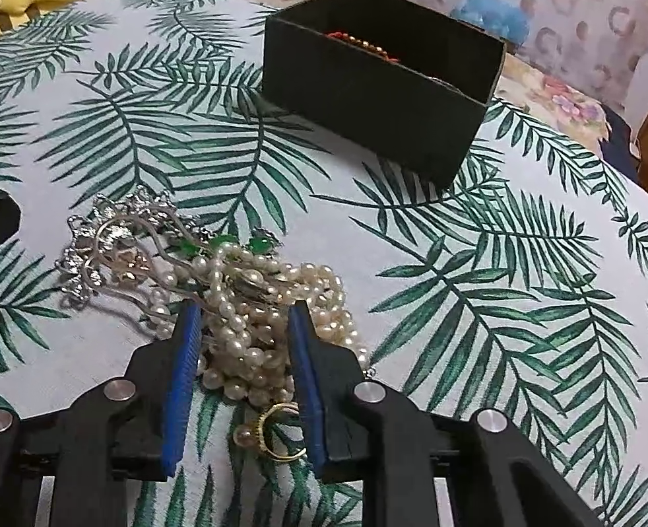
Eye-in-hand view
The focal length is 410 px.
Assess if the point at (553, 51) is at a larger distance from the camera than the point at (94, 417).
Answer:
Yes
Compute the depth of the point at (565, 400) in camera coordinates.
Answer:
Approx. 0.156 m
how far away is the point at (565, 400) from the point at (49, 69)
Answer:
Approx. 0.382 m
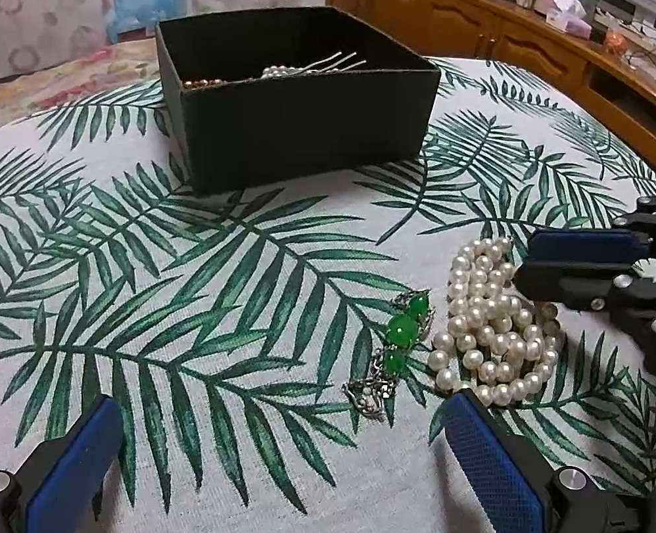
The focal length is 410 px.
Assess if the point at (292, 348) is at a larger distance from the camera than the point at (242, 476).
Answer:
Yes
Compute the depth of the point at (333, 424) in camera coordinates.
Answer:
Approx. 0.122 m
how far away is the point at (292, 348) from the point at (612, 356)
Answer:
Approx. 0.149 m
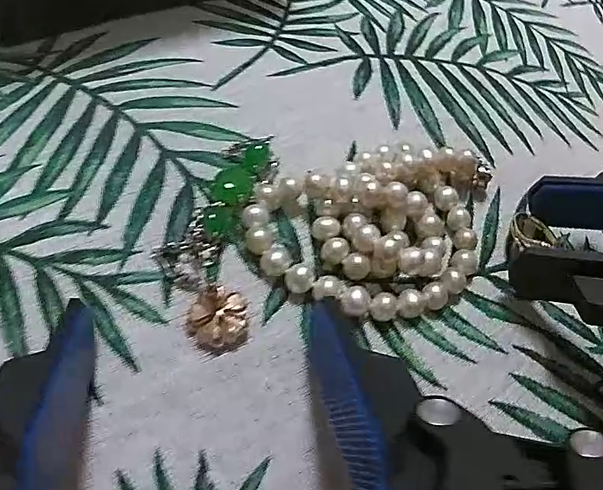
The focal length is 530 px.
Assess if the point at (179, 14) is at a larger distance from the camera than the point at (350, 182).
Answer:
Yes
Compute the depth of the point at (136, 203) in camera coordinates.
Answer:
Approx. 0.148 m
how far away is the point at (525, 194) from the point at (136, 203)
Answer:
Approx. 0.133 m
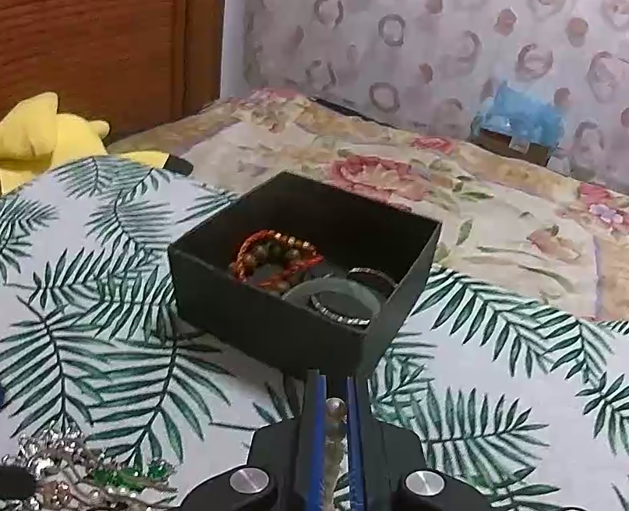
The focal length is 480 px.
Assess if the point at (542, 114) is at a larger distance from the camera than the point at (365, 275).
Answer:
Yes
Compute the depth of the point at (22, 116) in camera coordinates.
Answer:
Approx. 0.668 m
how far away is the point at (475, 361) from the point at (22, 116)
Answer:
Approx. 0.761 m
